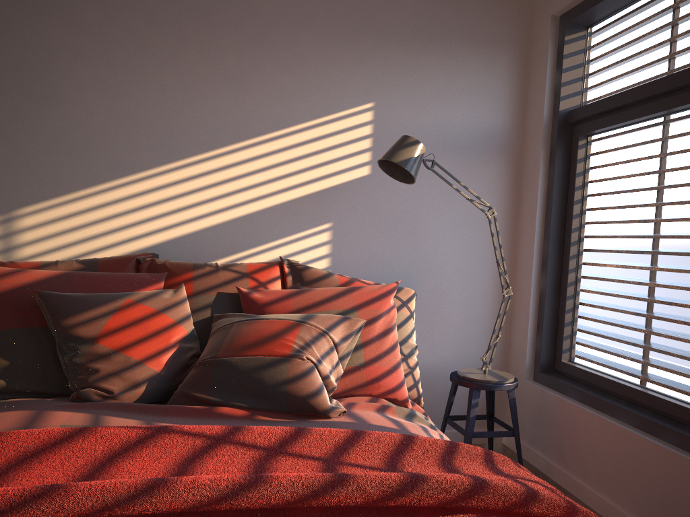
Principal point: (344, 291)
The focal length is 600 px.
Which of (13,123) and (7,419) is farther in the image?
(13,123)

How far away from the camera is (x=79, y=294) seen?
2296 mm

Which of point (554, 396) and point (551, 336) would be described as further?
point (551, 336)

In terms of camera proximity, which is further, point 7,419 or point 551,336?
point 551,336

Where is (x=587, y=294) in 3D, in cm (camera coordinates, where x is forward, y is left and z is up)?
(302, -123, -2)

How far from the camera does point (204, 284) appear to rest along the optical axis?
2709 millimetres

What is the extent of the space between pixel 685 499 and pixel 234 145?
8.15 feet

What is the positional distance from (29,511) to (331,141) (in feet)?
7.95

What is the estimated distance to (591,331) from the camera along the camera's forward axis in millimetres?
2978

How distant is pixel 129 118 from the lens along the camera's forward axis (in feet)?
9.56

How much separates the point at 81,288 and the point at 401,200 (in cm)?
166

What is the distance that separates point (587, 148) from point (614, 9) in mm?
652

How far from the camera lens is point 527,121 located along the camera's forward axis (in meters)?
3.32

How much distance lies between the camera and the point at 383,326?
8.44 feet

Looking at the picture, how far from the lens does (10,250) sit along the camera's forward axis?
2.86 meters

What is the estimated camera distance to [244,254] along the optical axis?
3088 millimetres

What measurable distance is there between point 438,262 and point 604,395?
3.56 ft

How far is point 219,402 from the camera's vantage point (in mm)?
2061

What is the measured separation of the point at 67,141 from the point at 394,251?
1.72m

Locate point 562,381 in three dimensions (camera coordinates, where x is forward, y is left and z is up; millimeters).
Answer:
(3017, -1102, -456)

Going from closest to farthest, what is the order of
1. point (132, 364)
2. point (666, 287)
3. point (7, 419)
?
point (7, 419) → point (132, 364) → point (666, 287)

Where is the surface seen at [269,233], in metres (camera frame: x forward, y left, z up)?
(3.10, 0.39, 0.30)

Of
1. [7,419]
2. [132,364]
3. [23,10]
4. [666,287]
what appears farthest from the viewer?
[23,10]
